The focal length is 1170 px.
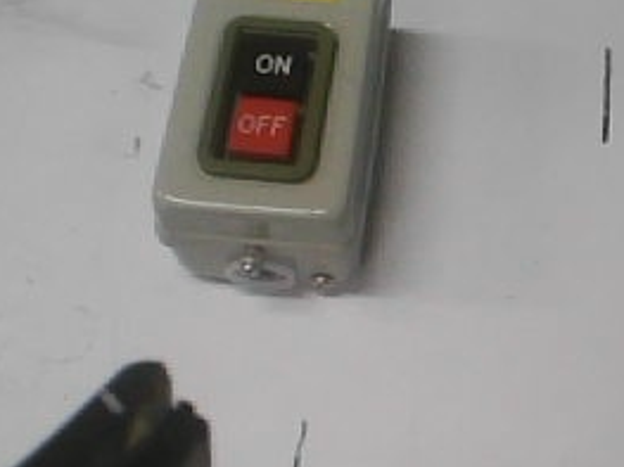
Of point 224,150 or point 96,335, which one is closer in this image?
point 224,150

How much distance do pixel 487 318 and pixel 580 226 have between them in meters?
0.043

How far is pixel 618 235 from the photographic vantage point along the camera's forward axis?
360mm

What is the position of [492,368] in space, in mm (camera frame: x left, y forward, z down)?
(-53, 346, 40)

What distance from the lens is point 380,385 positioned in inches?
13.64

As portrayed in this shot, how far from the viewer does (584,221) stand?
0.363m

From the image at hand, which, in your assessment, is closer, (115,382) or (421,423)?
(115,382)

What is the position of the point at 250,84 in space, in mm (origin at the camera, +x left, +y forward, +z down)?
(17, 331, -42)

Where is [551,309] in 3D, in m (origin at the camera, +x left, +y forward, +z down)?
(-0.072, 0.351, 0.023)

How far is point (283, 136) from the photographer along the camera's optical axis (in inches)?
12.72

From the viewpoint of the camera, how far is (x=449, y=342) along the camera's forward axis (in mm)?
350

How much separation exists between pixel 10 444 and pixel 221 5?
138mm

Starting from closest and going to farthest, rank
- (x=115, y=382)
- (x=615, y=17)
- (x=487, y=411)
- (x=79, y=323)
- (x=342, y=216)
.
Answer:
(x=115, y=382) < (x=342, y=216) < (x=487, y=411) < (x=79, y=323) < (x=615, y=17)

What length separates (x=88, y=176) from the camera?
15.17 inches

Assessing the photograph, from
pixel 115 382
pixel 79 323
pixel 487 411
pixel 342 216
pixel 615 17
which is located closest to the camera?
pixel 115 382

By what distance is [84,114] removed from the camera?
15.56 inches

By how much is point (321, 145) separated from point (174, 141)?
41 mm

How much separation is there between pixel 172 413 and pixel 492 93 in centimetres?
29.4

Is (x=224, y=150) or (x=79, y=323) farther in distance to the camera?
(x=79, y=323)

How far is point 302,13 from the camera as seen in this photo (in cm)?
34.2

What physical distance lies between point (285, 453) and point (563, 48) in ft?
0.536

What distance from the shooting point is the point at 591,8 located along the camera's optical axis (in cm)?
39.7
